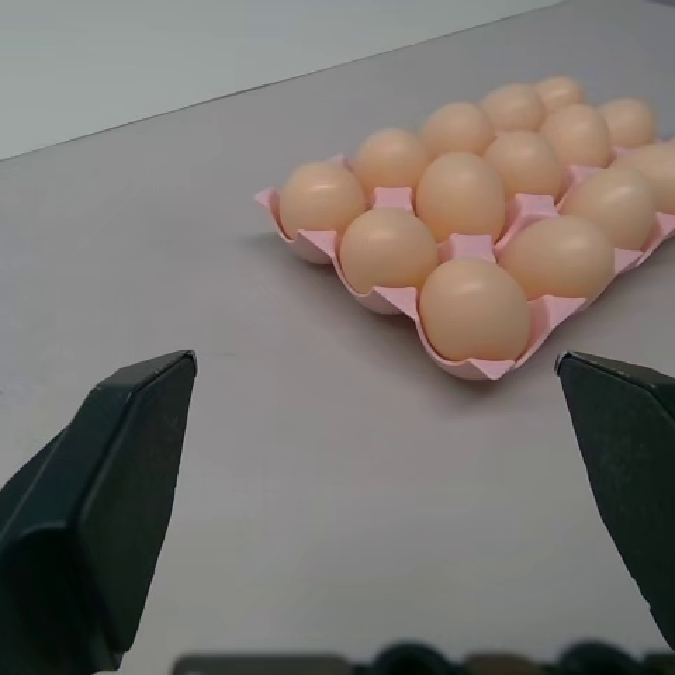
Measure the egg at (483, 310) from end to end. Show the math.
Physical size: about 3.8 cm
Edge pixels: (419, 310), (528, 310)
Apparent size = 528 - 419 = 109 px
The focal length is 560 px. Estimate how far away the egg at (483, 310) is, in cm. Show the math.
Distance = focal length * physical size / apparent size = 560 * 3.8 / 109 = 19.5 cm
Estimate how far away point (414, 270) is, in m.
0.209
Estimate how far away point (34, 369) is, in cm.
20.0
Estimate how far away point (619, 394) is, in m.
0.084
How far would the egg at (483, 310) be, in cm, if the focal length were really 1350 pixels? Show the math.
Distance = focal length * physical size / apparent size = 1350 * 3.8 / 109 = 47.1 cm
